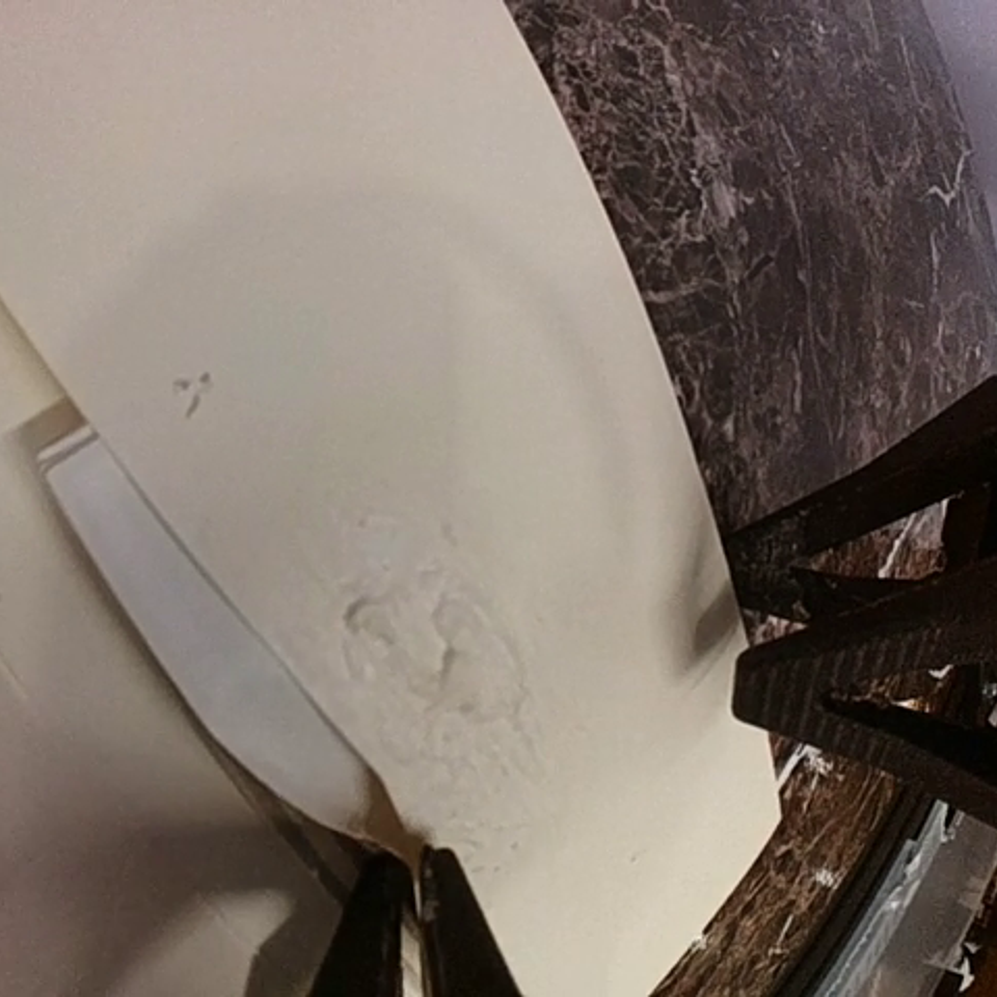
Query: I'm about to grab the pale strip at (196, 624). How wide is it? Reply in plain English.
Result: Best guess: 1.1 cm.
